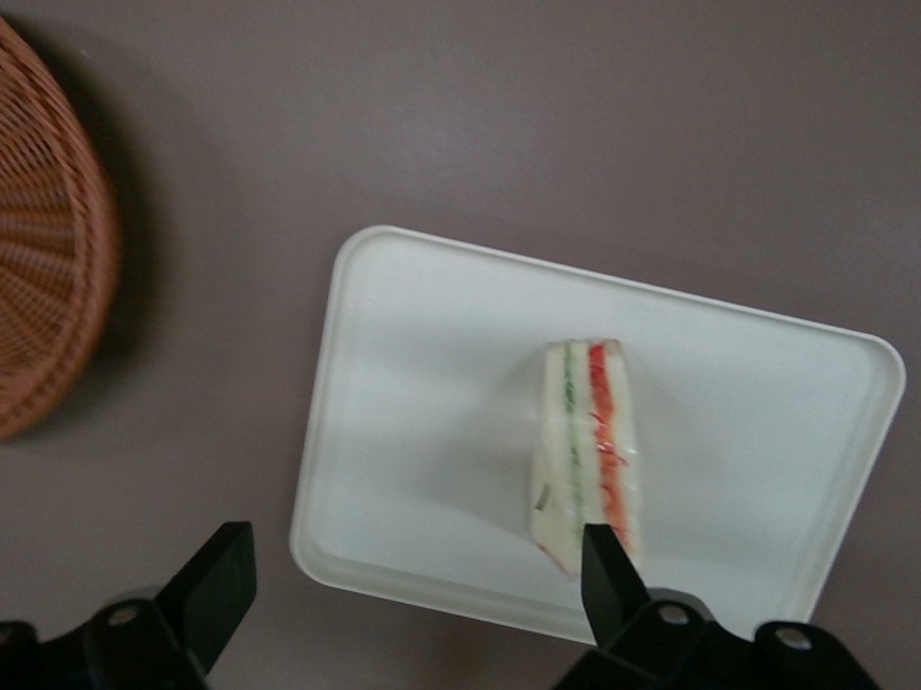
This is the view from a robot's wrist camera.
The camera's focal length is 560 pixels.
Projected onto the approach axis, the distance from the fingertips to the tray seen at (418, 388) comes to 8.7 inches.
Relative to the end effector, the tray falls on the left.
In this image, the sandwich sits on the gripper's right.
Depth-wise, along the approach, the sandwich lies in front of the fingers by 7.1 inches.
